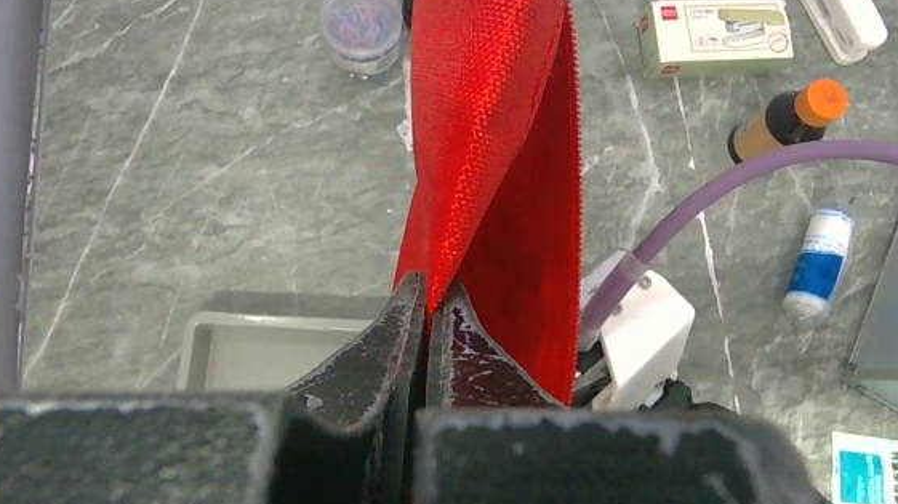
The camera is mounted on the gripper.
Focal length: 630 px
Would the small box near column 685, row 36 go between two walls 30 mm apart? No
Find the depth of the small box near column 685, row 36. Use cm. 49.3 cm
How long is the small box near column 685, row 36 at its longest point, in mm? 117 mm
